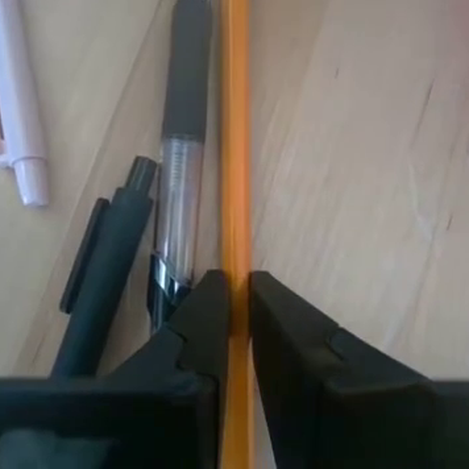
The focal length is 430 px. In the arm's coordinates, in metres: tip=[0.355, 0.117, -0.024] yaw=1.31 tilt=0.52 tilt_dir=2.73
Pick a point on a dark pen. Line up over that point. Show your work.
Dark pen: at (91, 291)
Spot straight below the gripper: (234, 302)
Error right in the image ~ -0.035 m
Error up in the image ~ 0.002 m
Image right, in the arm's axes = (cos(yaw), sin(yaw)) = (cos(1.31), sin(1.31)) = (0.258, 0.966)
Image up, in the arm's axes = (-sin(yaw), cos(yaw)) = (-0.966, 0.258)
Move = error right * image right + error up * image up = -0.035 * (0.258, 0.966) + 0.002 * (-0.966, 0.258) = (-0.011, -0.033) m
New position = tip + move = (0.355, 0.117) + (-0.011, -0.033) = (0.344, 0.084) m
Distance to move = sqrt((-0.011)**2 + (-0.033)**2) = 0.035 m
Lined up already (within 0.02 m)? 0.035 >= 0.02, so no
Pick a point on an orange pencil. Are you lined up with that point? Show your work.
Orange pencil: at (235, 140)
Spot straight below the gripper: (234, 302)
Error right in the image ~ -0.001 m
Error up in the image ~ 0.039 m
Image right, in the arm's axes = (cos(yaw), sin(yaw)) = (cos(1.31), sin(1.31)) = (0.258, 0.966)
Image up, in the arm's axes = (-sin(yaw), cos(yaw)) = (-0.966, 0.258)
Move = error right * image right + error up * image up = -0.001 * (0.258, 0.966) + 0.039 * (-0.966, 0.258) = (-0.038, 0.009) m
New position = tip + move = (0.355, 0.117) + (-0.038, 0.009) = (0.317, 0.126) m
Distance to move = sqrt((-0.038)**2 + 0.009**2) = 0.039 m
Lined up (within 0.02 m)? 0.039 >= 0.02, so no
